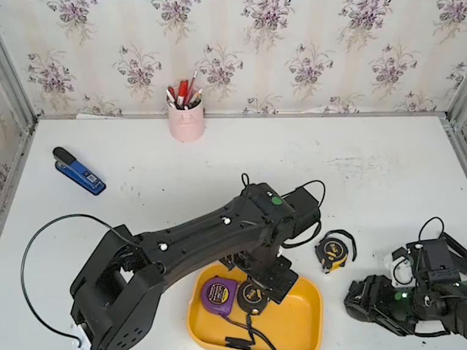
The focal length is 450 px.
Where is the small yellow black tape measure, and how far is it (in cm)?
(331, 251), 93.9 cm
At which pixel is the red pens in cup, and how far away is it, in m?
(183, 97), 1.133 m
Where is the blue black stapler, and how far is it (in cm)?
(67, 164), 106.8 cm
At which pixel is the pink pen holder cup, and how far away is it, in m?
(185, 125), 1.121 m
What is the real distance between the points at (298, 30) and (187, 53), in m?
0.278
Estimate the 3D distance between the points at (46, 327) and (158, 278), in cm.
13.2
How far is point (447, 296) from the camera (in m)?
0.632
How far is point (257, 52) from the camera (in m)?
1.130
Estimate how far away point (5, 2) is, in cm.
100.9
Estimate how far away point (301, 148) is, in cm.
116.2
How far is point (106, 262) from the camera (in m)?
0.509
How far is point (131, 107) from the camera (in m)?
1.235
